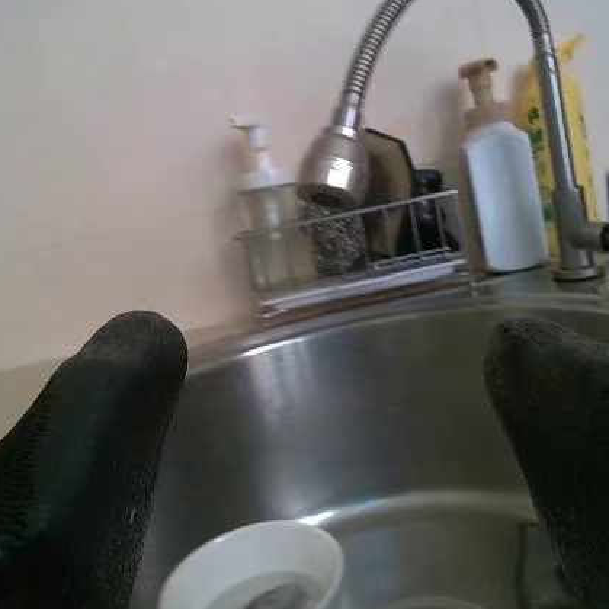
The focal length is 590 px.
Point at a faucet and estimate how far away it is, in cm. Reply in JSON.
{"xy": [335, 164], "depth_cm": 33.3}
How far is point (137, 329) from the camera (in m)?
0.093
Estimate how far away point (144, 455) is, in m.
0.083
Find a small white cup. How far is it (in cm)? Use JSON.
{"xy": [260, 557], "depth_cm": 42.0}
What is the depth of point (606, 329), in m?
0.390
